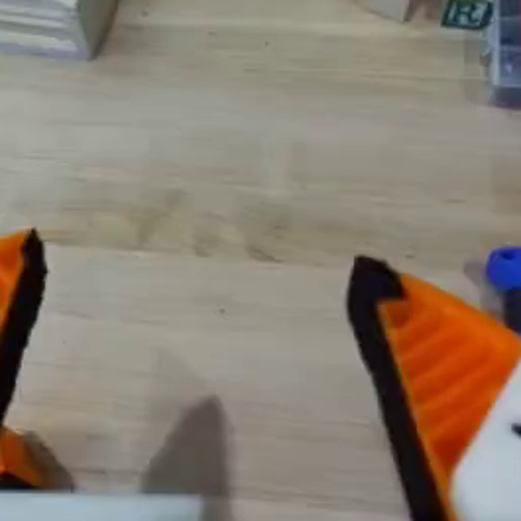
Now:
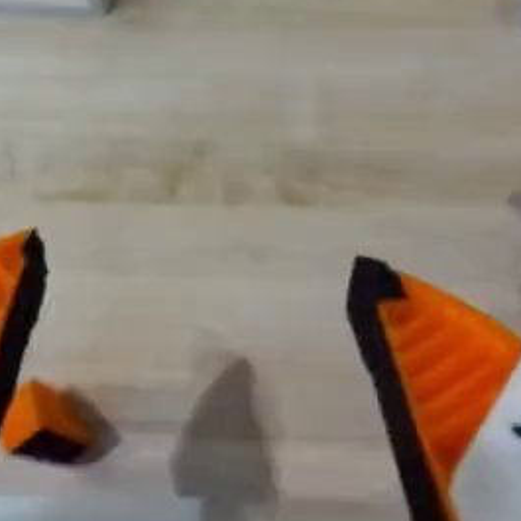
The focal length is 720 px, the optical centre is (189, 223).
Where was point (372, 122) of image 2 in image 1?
[340, 184]
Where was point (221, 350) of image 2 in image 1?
[183, 400]
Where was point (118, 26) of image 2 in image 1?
[102, 73]
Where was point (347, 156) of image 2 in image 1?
[314, 215]
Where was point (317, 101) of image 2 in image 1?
[289, 160]
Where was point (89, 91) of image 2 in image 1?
[68, 134]
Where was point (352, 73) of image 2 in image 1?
[324, 136]
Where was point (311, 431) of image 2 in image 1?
[267, 484]
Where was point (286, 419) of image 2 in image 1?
[243, 471]
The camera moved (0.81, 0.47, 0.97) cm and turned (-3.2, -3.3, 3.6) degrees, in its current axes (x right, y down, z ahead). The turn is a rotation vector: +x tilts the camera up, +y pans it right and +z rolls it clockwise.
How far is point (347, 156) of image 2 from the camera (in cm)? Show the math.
Match in image 1: (314, 215)
Lens distortion: small
With the camera's turn undone = (314, 215) rotated by (3.2, 3.3, -3.6) degrees = (356, 165)
Shift in x = 356 - 347 = 9 px, too small to triangulate
Estimated depth ≈ 43.2 cm
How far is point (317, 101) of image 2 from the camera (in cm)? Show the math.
Match in image 1: (289, 160)
Lens distortion: small
With the camera's turn undone = (289, 160) rotated by (3.2, 3.3, -3.6) degrees = (327, 111)
Shift in x = 327 - 317 = 10 px
Pixels from centre = 327 - 189 = 138 px
Depth = (focal length · move right - pixels from centre · move ahead) / shift = (720 · 0.81 - 138 · 0.97) / 10 = (583.2 - 133.86) / 10 = 449.34 / 10 = 44.9 cm
